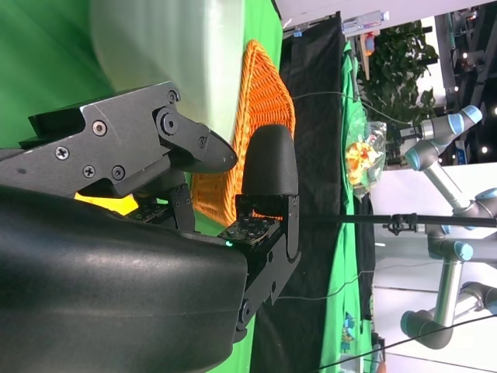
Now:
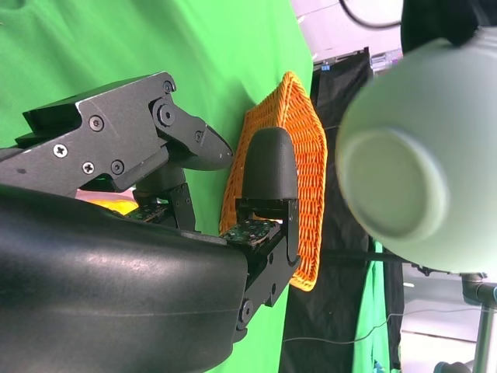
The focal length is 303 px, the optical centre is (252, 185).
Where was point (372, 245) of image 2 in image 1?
[343, 208]
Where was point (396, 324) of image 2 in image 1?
[367, 280]
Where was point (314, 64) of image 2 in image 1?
[286, 30]
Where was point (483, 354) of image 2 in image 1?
[441, 300]
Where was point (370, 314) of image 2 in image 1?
[342, 271]
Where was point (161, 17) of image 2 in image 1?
out of view
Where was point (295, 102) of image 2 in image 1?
[261, 70]
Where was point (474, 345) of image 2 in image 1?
[436, 294]
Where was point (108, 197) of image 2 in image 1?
hidden
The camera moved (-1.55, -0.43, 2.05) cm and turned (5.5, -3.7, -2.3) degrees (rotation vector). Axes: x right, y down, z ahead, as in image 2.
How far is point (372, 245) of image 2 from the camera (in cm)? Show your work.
In image 1: (343, 208)
Lens distortion: small
Without the rotation = (343, 208) rotated by (-5.5, 3.7, 2.3) degrees = (364, 243)
Parallax in x = 364 - 372 = -8 px, too small to triangulate
Depth ≈ 92.2 cm
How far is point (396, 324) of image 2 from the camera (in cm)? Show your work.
In image 1: (367, 280)
Lens distortion: small
Without the rotation = (367, 280) rotated by (-5.5, 3.7, 2.3) degrees = (390, 322)
Parallax in x = 390 - 396 = -6 px, too small to triangulate
Depth ≈ 110.6 cm
